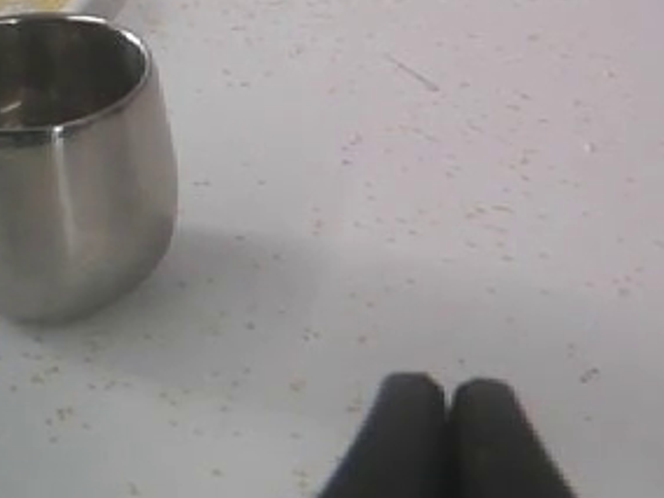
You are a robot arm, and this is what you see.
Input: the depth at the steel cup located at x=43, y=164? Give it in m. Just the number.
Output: 0.338
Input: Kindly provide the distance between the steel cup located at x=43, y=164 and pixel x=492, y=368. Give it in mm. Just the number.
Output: 149
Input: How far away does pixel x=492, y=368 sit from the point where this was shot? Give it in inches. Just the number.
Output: 14.4
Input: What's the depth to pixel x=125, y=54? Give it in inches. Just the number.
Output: 14.6
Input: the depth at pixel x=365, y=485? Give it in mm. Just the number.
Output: 93
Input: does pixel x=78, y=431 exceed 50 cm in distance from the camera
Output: No.
